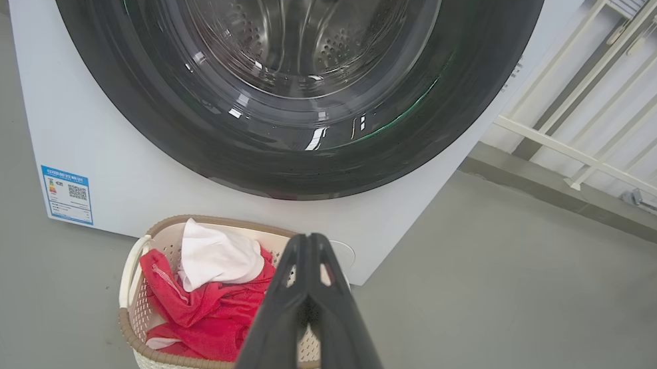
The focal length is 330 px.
- Work out how far the spot at pixel (548, 191) is from the white railing at (614, 91).
A) 54.4 cm
B) 28.8 cm
C) 102.9 cm
- A
- Say whether the spot at pixel (188, 335) sits closer to the lens than the spot at pixel (548, 191) does.
A) No
B) Yes
- B
- How much further from the camera does the spot at pixel (490, 196) appear to be than the spot at pixel (212, 107)?
A) 110.8 cm
B) 466.5 cm
C) 288.9 cm
D) 178.9 cm
- A
- How much is the distance from the spot at pixel (212, 107) to the spot at pixel (78, 135)?
A) 5.4 cm
B) 20.1 cm
C) 10.4 cm
- B
- What distance is the white railing at (614, 91) from the camera at?
A) 159.4 cm
B) 330.4 cm
- A
- Camera-to-spot at pixel (78, 135) range?
A) 43.5 cm
B) 9.7 cm
C) 20.6 cm
D) 92.2 cm
- A
